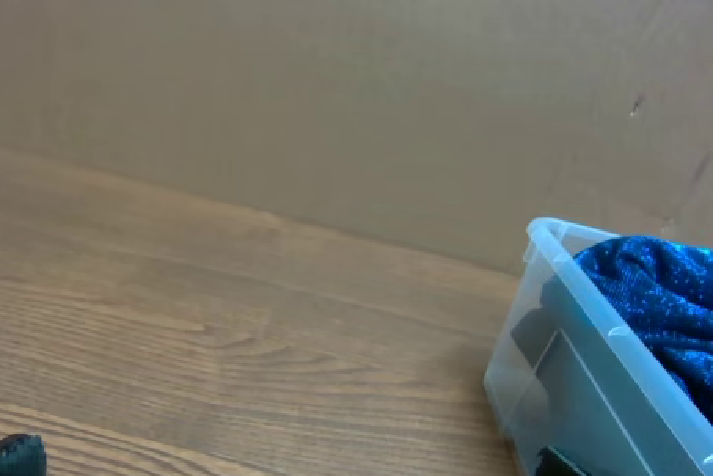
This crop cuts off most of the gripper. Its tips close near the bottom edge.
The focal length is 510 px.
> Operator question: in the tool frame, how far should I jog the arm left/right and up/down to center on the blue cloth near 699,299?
right by 226 mm and down by 57 mm
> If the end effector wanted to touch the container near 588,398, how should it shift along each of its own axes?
right by 162 mm, down by 102 mm and forward by 147 mm
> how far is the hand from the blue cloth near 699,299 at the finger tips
292 mm
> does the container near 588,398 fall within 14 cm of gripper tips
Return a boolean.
false
